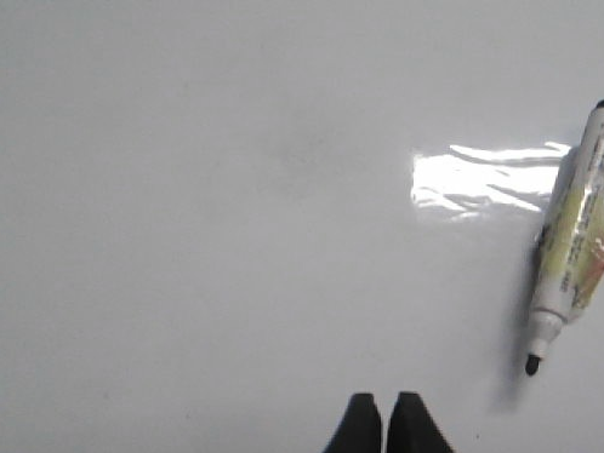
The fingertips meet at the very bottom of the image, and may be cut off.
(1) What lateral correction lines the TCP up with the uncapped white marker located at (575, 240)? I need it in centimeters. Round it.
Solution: 8 cm to the right
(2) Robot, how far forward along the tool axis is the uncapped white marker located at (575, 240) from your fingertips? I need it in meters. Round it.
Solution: 0.14 m
